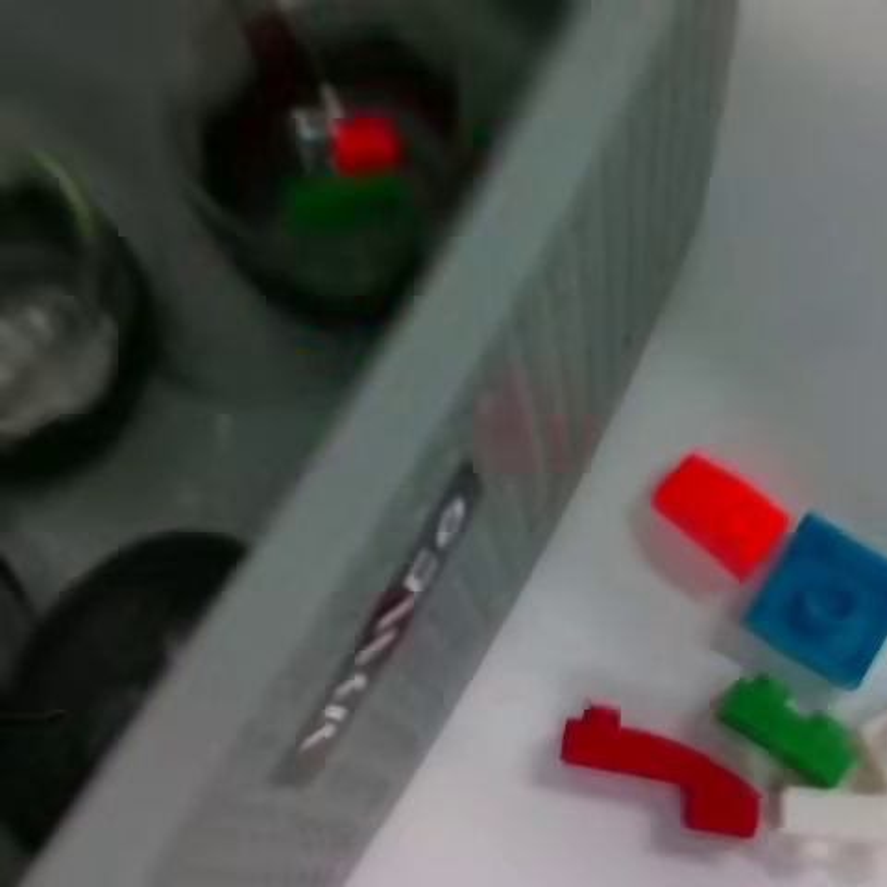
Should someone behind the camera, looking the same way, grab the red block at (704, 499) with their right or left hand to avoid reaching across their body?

right

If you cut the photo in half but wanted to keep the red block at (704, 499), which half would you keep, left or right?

right

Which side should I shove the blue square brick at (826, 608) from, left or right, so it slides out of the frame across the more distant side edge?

right

